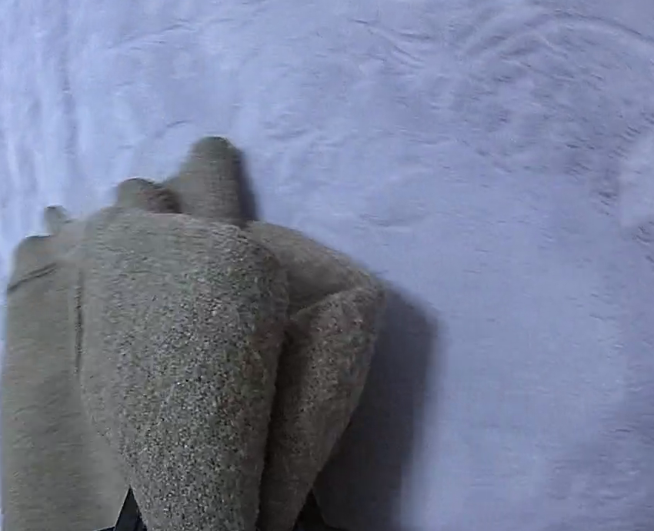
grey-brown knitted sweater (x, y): [183, 373]
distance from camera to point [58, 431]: 0.156 m
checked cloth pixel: not in the image
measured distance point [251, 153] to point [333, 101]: 0.032 m
